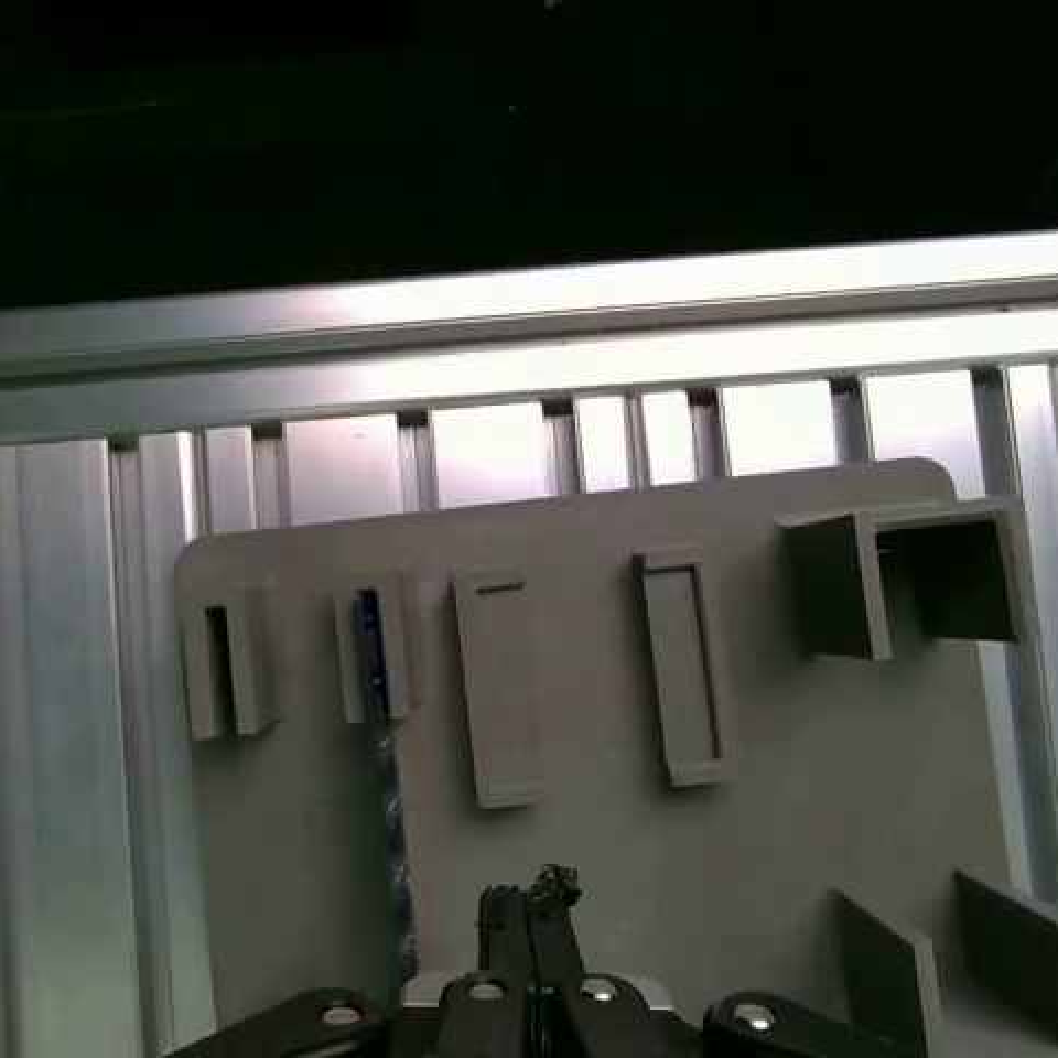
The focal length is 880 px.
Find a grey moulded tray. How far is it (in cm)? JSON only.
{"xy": [704, 695], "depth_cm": 21.6}
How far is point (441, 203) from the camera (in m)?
0.90
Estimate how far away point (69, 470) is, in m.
0.23
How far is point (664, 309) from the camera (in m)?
0.24
